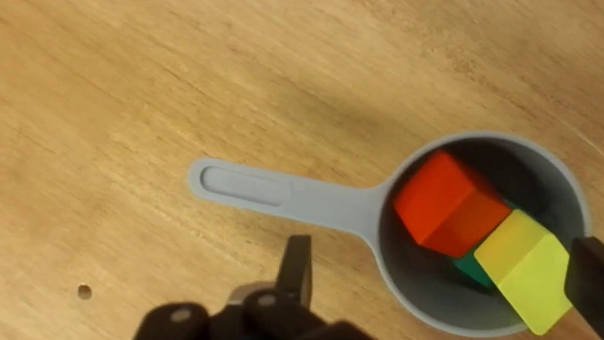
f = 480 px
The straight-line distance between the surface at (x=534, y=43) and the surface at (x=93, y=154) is 25 cm.
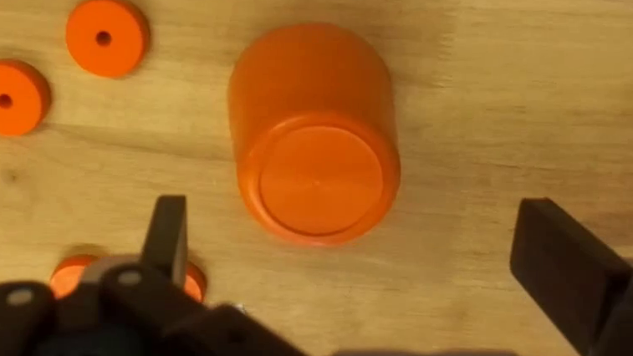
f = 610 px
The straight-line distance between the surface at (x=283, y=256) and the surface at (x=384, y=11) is 14 cm.
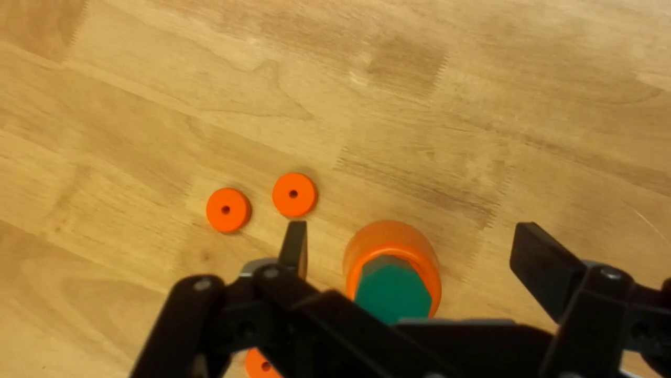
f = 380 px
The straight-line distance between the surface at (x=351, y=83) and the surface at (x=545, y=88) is 16 cm.
